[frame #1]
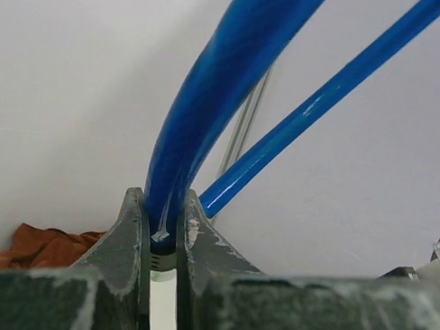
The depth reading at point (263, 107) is 0.966 m.
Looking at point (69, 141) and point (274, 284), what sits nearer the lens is point (274, 284).
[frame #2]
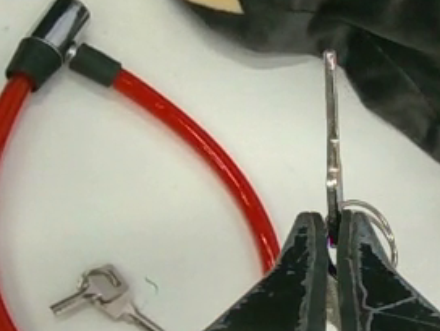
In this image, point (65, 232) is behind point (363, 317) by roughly 0.298 m.
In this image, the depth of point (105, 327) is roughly 0.375 m.
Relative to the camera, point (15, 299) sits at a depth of 0.362 m.
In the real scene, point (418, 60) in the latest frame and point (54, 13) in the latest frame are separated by 0.254 m, point to point.
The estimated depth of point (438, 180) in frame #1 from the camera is 0.729 m.
